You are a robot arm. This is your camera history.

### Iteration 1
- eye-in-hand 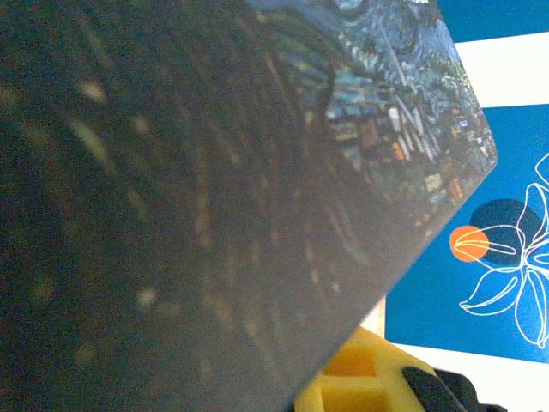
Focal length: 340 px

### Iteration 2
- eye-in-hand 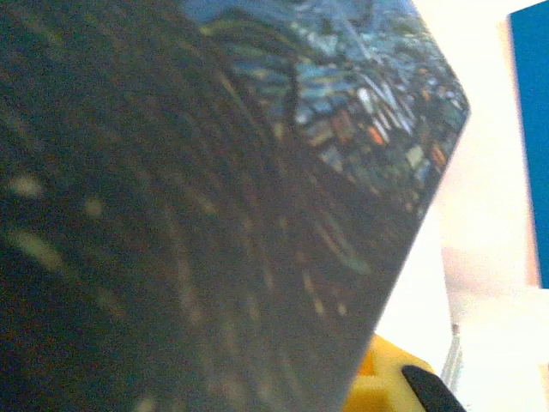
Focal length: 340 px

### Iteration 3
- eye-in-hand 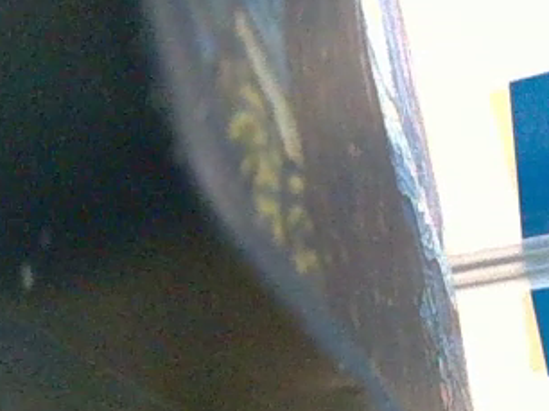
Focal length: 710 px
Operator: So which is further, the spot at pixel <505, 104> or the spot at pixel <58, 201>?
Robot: Between the spot at pixel <505, 104> and the spot at pixel <58, 201>, the one lying at greater depth is the spot at pixel <505, 104>.
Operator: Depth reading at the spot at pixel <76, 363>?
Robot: The camera depth at the spot at pixel <76, 363> is 2.2 in.
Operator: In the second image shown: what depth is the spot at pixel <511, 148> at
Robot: Measured from the camera, the spot at pixel <511, 148> is 20.2 in away.
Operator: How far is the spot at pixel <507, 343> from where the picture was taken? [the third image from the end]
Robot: Along the camera's viewing axis, the spot at pixel <507, 343> is 21.9 in out.
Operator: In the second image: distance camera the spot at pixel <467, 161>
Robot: The estimated depth of the spot at pixel <467, 161> from the camera is 21.6 in.
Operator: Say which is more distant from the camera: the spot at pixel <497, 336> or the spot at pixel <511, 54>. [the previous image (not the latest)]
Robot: Of the pair the spot at pixel <497, 336> and the spot at pixel <511, 54>, the one farther out is the spot at pixel <497, 336>.
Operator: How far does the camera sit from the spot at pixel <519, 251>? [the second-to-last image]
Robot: The camera depth at the spot at pixel <519, 251> is 21.1 in.
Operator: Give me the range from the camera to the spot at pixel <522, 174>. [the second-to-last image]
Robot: The range from the camera to the spot at pixel <522, 174> is 20.1 in.
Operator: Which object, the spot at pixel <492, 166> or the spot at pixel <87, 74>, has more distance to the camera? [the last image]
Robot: Ranking the spot at pixel <492, 166> and the spot at pixel <87, 74> by depth, the farther comes out as the spot at pixel <492, 166>.
